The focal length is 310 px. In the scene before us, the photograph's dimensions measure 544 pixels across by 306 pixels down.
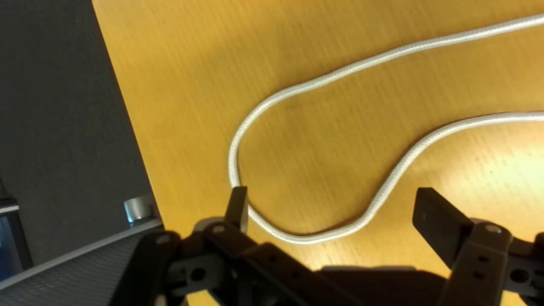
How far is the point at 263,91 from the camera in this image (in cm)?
22.1

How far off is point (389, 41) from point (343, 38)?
2.9 centimetres

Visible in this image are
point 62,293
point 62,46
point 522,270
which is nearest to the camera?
point 522,270

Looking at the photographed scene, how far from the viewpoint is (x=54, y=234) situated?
1.530 m

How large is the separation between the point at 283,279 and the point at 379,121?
0.147 meters

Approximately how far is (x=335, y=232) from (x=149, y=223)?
144mm

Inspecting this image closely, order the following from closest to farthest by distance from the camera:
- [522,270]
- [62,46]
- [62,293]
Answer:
1. [522,270]
2. [62,293]
3. [62,46]

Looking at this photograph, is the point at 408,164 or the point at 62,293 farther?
the point at 62,293

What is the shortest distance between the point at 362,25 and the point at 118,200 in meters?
1.455

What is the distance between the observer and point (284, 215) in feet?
0.723

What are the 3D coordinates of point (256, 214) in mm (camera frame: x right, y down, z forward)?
(-12, 43, 221)

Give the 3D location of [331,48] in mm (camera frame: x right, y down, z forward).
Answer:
(39, -71, 208)

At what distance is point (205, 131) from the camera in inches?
9.13

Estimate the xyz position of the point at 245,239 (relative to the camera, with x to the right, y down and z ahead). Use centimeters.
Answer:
(-1.0, 2.9, 10.7)

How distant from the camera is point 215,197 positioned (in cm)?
23.1

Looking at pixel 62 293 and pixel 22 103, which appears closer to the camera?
pixel 62 293

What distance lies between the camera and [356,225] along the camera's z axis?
0.670 feet

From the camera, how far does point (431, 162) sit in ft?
0.642

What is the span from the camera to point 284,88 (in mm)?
215

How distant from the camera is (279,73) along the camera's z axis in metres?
0.217

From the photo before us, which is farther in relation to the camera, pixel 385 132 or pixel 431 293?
pixel 385 132

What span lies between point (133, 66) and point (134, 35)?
24mm

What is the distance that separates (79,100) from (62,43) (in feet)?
0.893
